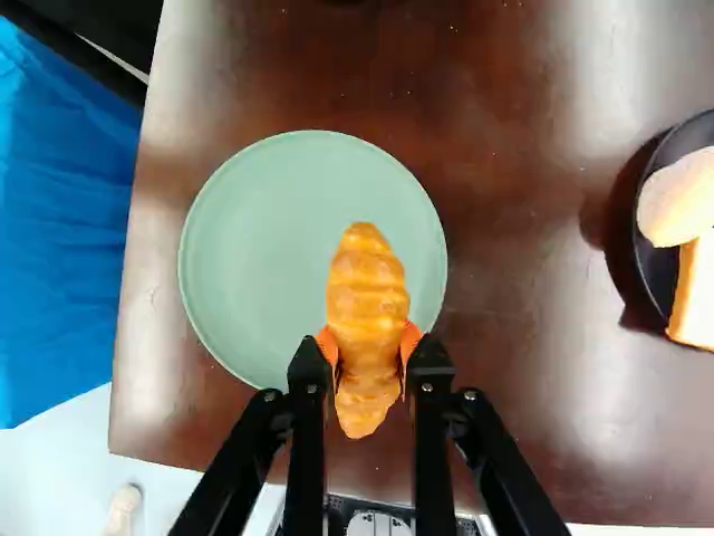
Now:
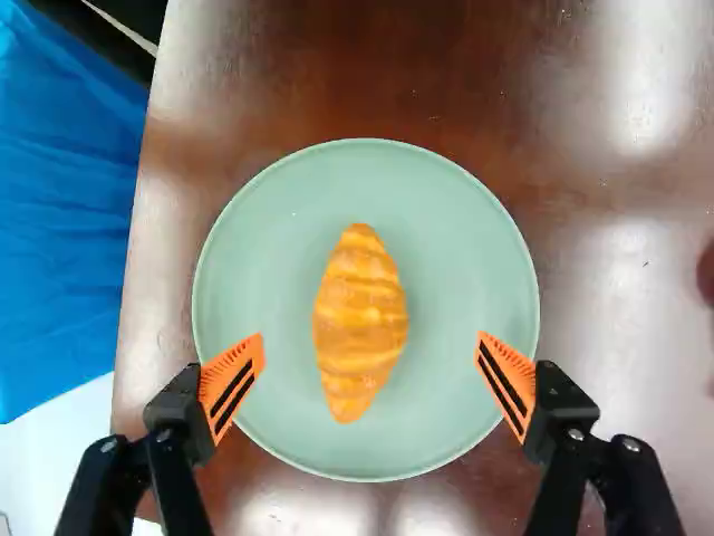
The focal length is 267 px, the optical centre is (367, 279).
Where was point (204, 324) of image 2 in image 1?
[187, 283]
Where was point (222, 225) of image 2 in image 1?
[200, 204]
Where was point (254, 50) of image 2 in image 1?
[224, 76]
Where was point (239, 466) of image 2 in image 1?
[217, 406]
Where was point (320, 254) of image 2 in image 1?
[278, 224]
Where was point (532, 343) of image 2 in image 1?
[444, 282]
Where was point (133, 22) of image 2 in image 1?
[130, 59]
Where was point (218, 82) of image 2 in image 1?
[196, 100]
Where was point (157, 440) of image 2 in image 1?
on the gripper
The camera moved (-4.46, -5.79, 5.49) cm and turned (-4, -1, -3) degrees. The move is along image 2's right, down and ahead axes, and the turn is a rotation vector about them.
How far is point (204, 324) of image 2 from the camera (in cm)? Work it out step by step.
In image 1: (187, 283)
Lens distortion: small
With the camera's turn undone = (187, 283) rotated by (4, 1, 3) degrees = (194, 255)
Parallax in y = 255 - 324 = -69 px
Pixels from centre = 255 - 279 = -24 px
Depth = (focal length × move down - pixels from centre × move ahead) / parallax = (267 × (-5.79) - (-24) × 5.49) / (-69) = (-1545.93 - (-131.76)) / (-69) = -1414.17 / (-69) = 20.5 cm
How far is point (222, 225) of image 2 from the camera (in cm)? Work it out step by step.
In image 1: (200, 204)
Lens distortion: small
With the camera's turn undone = (200, 204) rotated by (4, 1, 3) degrees = (207, 176)
Parallax in y = 176 - 225 = -49 px
Pixels from centre = 176 - 279 = -103 px
Depth = (focal length × move down - pixels from centre × move ahead) / parallax = (267 × (-5.79) - (-103) × 5.49) / (-49) = (-1545.93 - (-565.47)) / (-49) = -980.46 / (-49) = 20.0 cm
